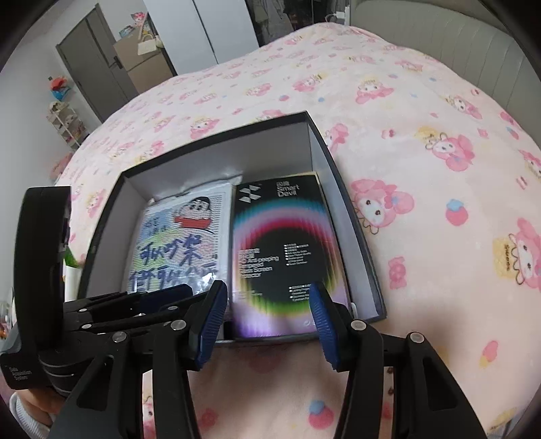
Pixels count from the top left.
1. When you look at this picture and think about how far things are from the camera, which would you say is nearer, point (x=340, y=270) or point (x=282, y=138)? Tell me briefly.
Point (x=340, y=270), by the look of it.
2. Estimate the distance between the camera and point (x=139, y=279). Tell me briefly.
Close to 9.2 inches.
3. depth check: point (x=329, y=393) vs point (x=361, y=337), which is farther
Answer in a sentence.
Point (x=329, y=393) is the more distant one.
